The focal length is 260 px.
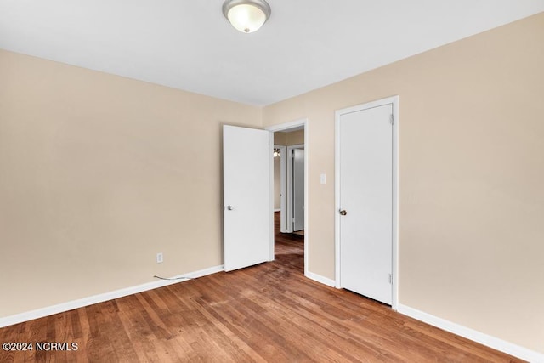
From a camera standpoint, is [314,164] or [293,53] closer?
[293,53]

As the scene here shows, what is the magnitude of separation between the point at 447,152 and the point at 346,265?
157 centimetres

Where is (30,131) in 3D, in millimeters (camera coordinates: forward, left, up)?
(2373, 2234, 463)

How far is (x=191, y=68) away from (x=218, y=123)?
105 cm

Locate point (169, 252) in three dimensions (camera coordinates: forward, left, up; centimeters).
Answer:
(320, 128, -89)

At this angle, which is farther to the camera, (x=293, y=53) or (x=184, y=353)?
(x=293, y=53)

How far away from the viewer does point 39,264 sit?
242 cm

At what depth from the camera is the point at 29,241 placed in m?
2.37

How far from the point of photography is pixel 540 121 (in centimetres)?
177

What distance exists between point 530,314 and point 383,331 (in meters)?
1.01

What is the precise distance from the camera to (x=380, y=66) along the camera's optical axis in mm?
2596

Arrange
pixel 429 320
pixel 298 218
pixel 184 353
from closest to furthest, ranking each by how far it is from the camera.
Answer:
pixel 184 353 < pixel 429 320 < pixel 298 218

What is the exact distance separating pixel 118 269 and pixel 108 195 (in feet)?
2.71

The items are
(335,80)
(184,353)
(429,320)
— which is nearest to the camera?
(184,353)

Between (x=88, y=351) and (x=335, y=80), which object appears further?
(x=335, y=80)

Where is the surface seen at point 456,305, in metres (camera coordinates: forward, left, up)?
(2.14, -1.54, -1.03)

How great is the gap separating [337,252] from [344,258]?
0.34 feet

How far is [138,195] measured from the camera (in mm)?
2965

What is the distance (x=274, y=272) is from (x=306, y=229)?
0.78m

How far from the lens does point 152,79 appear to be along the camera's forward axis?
9.66 feet

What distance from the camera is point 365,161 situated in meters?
2.74

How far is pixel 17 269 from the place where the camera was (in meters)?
2.32

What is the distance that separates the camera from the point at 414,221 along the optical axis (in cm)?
239
